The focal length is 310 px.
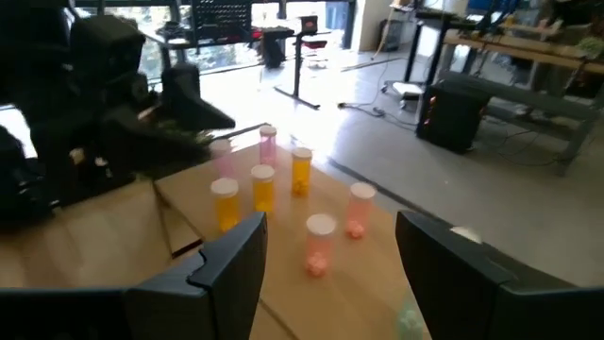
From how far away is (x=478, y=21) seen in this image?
9.148 ft

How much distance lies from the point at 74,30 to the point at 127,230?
1.202ft

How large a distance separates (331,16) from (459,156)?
3460mm

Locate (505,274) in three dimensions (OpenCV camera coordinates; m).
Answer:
(0.040, 0.021, 0.062)

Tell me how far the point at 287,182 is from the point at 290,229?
92mm

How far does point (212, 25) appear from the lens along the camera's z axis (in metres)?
2.095

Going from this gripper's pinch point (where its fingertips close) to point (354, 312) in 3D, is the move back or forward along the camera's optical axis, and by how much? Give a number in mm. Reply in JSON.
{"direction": "forward", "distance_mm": 162}

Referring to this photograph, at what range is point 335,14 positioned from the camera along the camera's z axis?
4955 millimetres

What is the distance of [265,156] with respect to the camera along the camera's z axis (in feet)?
1.477

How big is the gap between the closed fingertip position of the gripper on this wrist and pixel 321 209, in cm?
27.9

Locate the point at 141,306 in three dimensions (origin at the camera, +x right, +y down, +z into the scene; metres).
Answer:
(-0.021, 0.017, 0.038)

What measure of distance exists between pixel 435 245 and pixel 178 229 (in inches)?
21.15

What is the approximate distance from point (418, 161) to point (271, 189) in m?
2.342

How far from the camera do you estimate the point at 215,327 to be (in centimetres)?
6.1

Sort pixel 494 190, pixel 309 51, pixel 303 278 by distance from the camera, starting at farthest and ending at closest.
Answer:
pixel 309 51
pixel 494 190
pixel 303 278

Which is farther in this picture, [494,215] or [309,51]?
[309,51]

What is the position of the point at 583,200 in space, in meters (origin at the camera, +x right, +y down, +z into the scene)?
(1.961, 0.212, 2.161)

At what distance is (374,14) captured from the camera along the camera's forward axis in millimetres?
5196

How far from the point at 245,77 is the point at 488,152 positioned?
9.345ft

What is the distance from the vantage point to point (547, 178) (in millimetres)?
2387

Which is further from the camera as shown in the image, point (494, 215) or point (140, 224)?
point (494, 215)

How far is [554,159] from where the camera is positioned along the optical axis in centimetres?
265.1

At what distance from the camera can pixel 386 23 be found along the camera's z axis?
17.685ft

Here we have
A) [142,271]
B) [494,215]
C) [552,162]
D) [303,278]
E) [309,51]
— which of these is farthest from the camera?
[309,51]

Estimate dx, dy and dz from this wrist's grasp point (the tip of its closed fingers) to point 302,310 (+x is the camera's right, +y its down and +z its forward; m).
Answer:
(-0.016, 0.104, 0.159)

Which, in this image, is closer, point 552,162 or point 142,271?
point 142,271

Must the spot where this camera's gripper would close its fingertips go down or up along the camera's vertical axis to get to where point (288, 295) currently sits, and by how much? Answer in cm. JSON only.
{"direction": "down", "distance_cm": 9.5}
